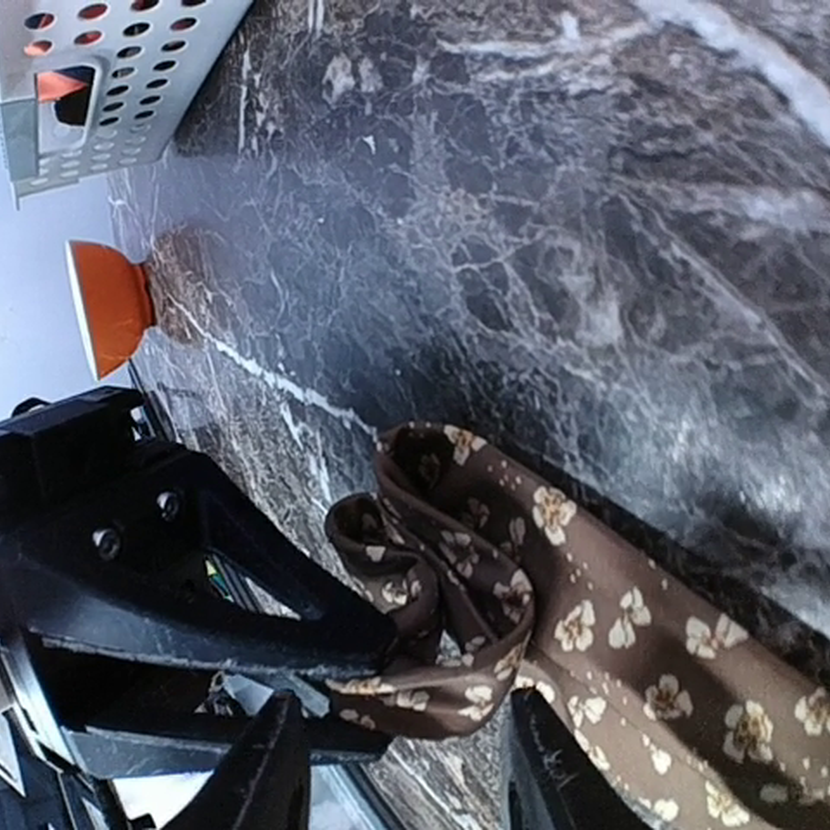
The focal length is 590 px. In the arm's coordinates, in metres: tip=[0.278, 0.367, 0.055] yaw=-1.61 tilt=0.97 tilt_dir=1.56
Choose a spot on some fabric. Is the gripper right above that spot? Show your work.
Fabric: at (474, 552)
Going straight down, the gripper lands at: (499, 661)
Offset right in the image ≈ -0.020 m
Offset up in the image ≈ 0.009 m
Image right, in the arm's axes = (cos(yaw), sin(yaw)) = (cos(-1.61), sin(-1.61)) = (-0.039, -0.999)
Image up, in the arm's axes = (-sin(yaw), cos(yaw)) = (0.999, -0.039)
Move = offset right · image right + offset up · image up = -0.020 · (-0.039, -0.999) + 0.009 · (0.999, -0.039) = (0.010, 0.020) m
Target = tip + move = (0.278, 0.367) + (0.010, 0.020) = (0.288, 0.387) m
Distance to move = √(0.010² + 0.020²) = 0.022 m
Lined up (within 0.02 m)? 0.022 ≥ 0.02, so no
